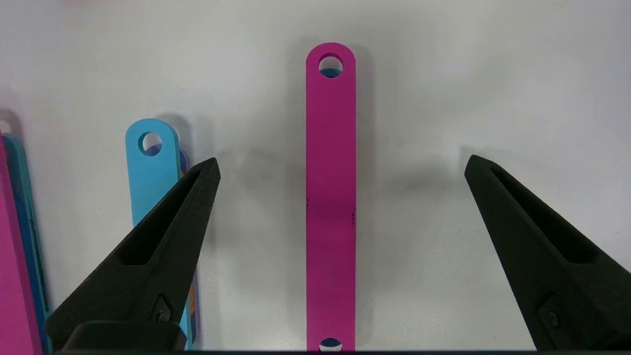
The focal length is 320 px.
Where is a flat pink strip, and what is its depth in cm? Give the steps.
Pixel: (330, 197)
Edge pixels: (306, 196), (356, 196)
Size in pixels = 356 - 306 = 50 px
Actual size ≈ 1.9 cm
Depth = focal length × actual size / size in pixels = 320 × 1.9 / 50 = 12.2 cm
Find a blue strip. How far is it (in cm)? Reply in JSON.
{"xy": [151, 167], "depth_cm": 12.5}
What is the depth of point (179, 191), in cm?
10.5
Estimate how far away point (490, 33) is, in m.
0.132
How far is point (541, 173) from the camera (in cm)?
13.2
